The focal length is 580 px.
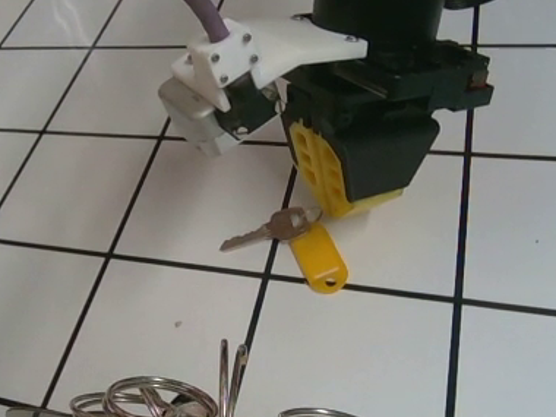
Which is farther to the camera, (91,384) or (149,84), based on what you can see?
(149,84)

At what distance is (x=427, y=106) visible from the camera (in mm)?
251

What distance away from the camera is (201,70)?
0.720ft

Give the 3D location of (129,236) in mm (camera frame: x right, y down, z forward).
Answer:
(-93, 17, 354)

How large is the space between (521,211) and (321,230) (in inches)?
4.23

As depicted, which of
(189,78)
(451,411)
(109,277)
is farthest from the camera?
(109,277)

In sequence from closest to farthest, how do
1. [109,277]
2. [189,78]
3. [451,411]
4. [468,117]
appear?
[189,78], [451,411], [109,277], [468,117]

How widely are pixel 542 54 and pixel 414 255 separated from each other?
17.9 centimetres

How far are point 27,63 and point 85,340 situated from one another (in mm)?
288

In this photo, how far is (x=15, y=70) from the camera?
0.48 m

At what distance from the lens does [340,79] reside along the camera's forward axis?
0.863 feet

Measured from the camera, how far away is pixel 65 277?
1.118ft

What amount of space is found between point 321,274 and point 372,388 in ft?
0.22

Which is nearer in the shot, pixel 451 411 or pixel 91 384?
pixel 451 411

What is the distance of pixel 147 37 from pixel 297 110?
244mm

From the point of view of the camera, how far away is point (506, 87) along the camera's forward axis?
0.39m

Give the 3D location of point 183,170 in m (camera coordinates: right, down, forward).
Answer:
(-0.063, -0.025, 0.382)

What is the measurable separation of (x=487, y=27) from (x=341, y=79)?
0.21 m

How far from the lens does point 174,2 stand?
50.8 cm

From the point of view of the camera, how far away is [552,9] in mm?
428

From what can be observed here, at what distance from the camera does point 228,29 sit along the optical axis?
0.22 m

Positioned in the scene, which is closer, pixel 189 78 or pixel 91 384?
pixel 189 78

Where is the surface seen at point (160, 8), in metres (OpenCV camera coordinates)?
(-0.104, -0.175, 0.507)
